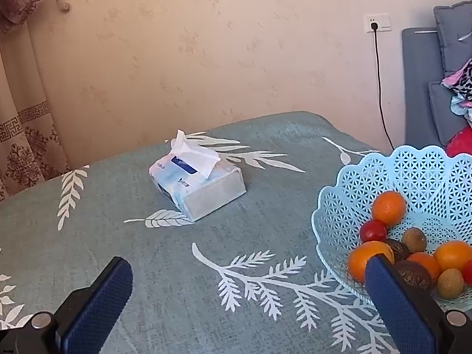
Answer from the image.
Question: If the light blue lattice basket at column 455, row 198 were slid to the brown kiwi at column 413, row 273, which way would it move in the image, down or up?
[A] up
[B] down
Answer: B

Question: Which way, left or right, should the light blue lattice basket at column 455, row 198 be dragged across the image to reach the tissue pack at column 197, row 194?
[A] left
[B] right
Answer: A

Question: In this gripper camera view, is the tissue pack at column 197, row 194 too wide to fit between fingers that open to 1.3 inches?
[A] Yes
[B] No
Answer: A

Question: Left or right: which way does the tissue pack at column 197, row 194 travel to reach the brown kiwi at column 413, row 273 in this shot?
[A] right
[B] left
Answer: A

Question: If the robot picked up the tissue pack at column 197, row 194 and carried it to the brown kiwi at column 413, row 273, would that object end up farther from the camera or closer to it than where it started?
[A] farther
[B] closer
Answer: B

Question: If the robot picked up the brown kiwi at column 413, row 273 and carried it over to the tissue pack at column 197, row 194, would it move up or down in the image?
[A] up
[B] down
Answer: A

